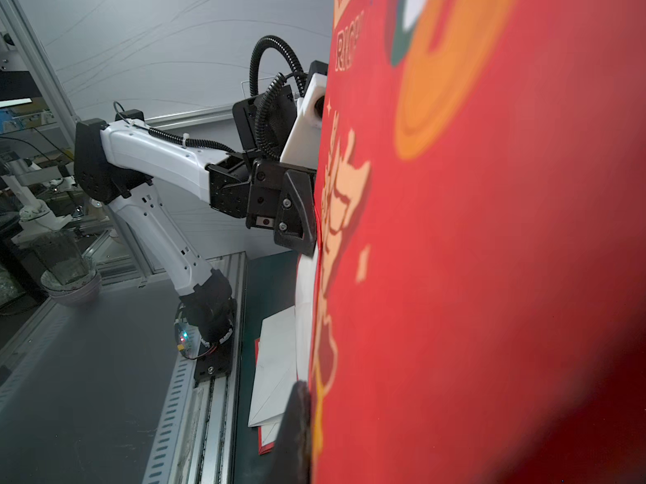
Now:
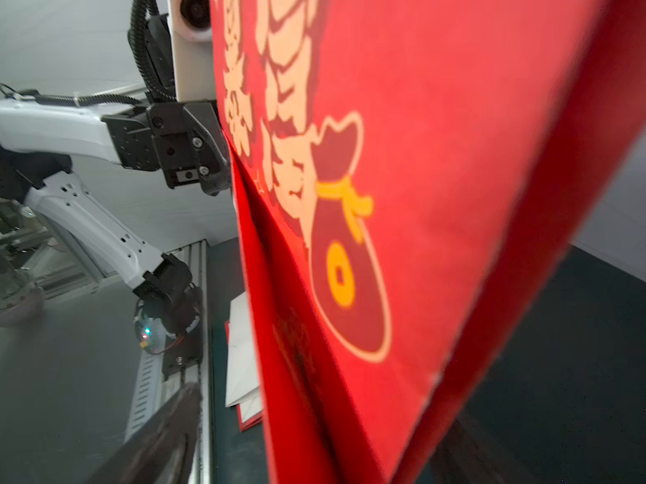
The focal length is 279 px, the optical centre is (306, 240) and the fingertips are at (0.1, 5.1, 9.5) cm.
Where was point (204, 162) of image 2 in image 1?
[286, 220]
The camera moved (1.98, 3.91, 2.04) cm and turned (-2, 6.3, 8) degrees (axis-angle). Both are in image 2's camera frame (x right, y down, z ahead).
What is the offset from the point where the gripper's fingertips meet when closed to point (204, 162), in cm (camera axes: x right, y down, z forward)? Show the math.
Match in image 1: (286, 220)
Lens distortion: small
Without the rotation = (286, 220) rotated by (2, -6.3, -8) degrees = (251, 215)
Parallax in y = 215 − 162 = 53 px
Pixels from centre = 215 − 240 = -25 px
Depth = (focal length × move down − pixels from centre × move ahead) ÷ parallax = (279 × 3.91 − (-25) × 2.04) ÷ 53 = (1090.89 − (-51)) ÷ 53 = 1141.89 ÷ 53 = 21.5 cm
Right of the camera ≈ -7.9 cm
Down from the camera ≈ -5.6 cm
Offset = (right, down, depth) − fingertips = (-7.9, -5.6, 21.5) − (0.1, 5.1, 9.5) = (-8.0, -10.7, 12.0) cm
Between the fingers? no
